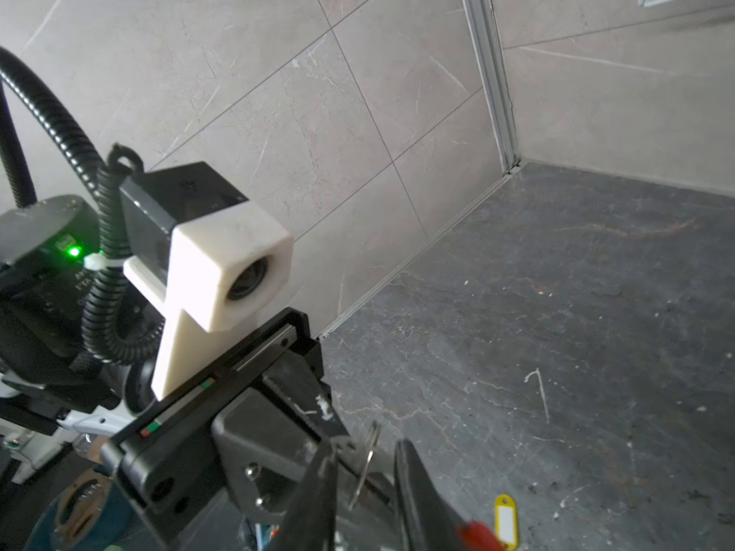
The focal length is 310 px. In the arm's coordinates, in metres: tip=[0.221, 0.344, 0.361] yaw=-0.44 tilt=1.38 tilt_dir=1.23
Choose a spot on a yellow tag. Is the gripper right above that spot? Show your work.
Yellow tag: at (507, 515)
Going straight down, the gripper lands: below the image
Error right in the image ≈ 0.002 m
Error up in the image ≈ 0.067 m
Image right, in the arm's axes = (cos(yaw), sin(yaw)) = (cos(-0.44), sin(-0.44)) = (0.905, -0.426)
Image up, in the arm's axes = (-sin(yaw), cos(yaw)) = (0.426, 0.905)
Move = error right × image right + error up × image up = 0.002 × (0.905, -0.426) + 0.067 × (0.426, 0.905) = (0.030, 0.060) m
Goal = tip + move = (0.221, 0.344) + (0.030, 0.060) = (0.251, 0.404) m
Distance to move = √(0.030² + 0.060²) = 0.067 m
Lined up (within 0.02 m)? 0.067 ≥ 0.02, so no
